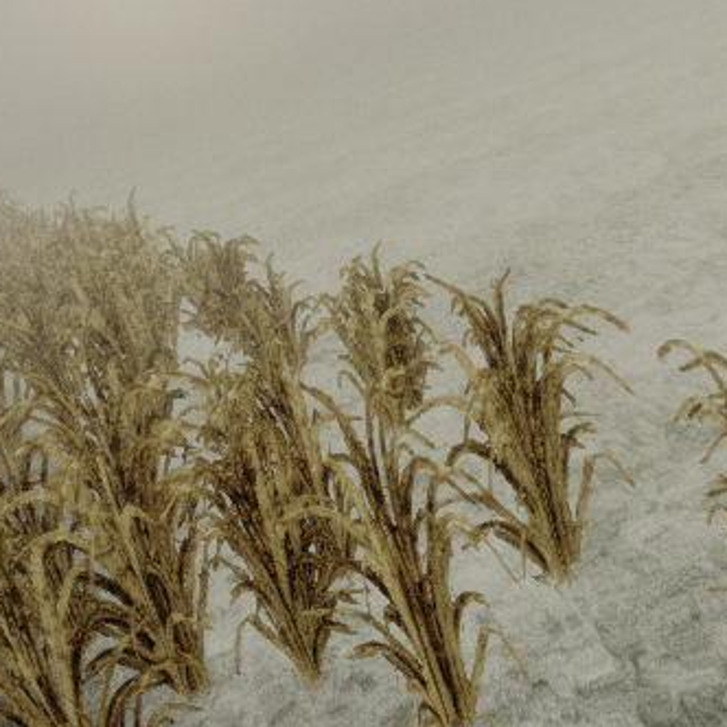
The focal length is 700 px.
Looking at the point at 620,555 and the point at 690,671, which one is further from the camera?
the point at 620,555

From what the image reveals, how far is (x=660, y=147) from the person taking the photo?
10589mm

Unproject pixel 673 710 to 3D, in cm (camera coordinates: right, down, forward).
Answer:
(143, 155, 344)

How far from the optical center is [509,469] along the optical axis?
12.5 feet

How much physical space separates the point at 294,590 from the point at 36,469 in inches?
188

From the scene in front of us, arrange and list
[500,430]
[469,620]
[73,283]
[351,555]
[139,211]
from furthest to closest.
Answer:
1. [139,211]
2. [73,283]
3. [351,555]
4. [469,620]
5. [500,430]

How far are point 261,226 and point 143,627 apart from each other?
35.8 feet

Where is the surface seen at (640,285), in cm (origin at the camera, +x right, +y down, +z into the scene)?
(284, -81, 692)

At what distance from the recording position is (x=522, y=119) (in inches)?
622

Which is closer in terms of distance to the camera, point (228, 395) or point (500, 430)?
point (500, 430)

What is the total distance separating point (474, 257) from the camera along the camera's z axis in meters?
9.07

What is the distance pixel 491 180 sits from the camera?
12.0 m

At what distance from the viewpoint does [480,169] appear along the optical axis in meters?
12.9

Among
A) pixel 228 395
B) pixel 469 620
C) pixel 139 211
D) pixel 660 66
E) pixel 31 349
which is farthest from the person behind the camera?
pixel 139 211

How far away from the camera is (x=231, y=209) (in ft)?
55.9

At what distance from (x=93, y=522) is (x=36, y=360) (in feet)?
15.8

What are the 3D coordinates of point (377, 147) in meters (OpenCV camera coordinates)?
(0.39, -5.86, 18.20)

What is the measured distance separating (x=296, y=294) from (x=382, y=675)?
21.4 feet

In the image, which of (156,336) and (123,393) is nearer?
(123,393)

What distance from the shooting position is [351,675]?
13.8 ft
